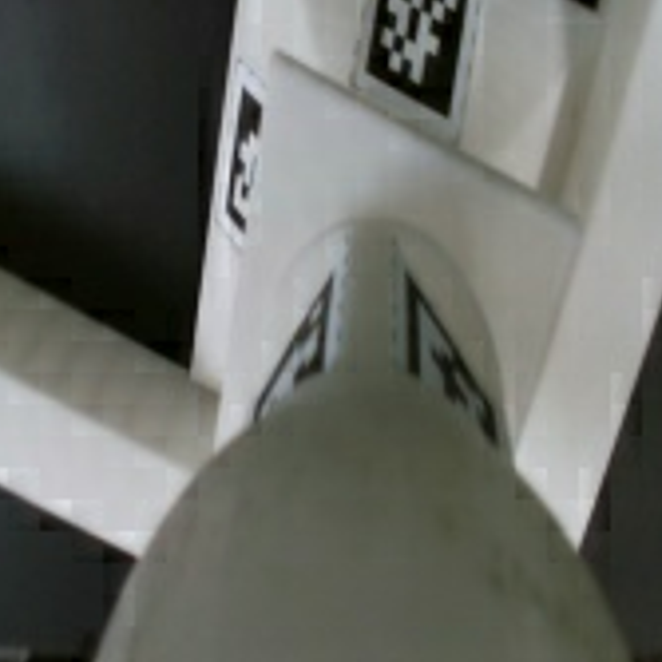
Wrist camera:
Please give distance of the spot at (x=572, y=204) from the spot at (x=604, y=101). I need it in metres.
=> 0.015 meters.
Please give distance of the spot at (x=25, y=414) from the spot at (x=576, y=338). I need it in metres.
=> 0.138 meters.
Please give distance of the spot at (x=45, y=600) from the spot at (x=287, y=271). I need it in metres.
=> 0.150 meters.
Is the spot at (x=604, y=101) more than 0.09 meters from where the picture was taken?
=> Yes.
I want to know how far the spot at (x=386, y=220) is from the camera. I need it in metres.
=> 0.109 meters.
